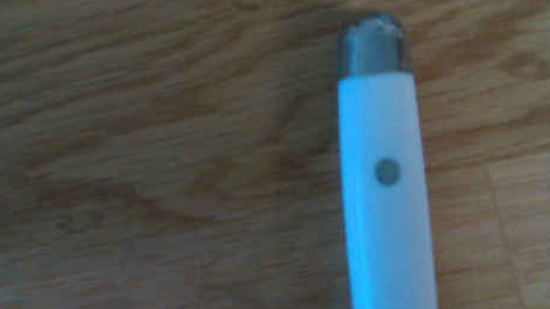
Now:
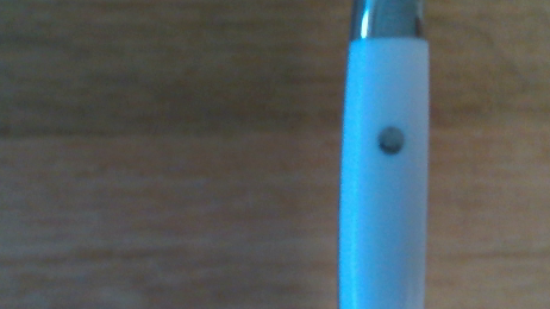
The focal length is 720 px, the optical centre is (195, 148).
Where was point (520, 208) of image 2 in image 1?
out of view
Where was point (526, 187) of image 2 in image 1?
out of view
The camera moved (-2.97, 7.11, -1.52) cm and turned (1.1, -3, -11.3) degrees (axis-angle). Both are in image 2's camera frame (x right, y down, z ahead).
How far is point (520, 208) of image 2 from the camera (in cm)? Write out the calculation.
Match in image 1: out of view, so can't triangulate
Depth by eye ≈ 15.0 cm
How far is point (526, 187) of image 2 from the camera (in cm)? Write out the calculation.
Match in image 1: out of view, so can't triangulate
Depth by eye ≈ 15.0 cm
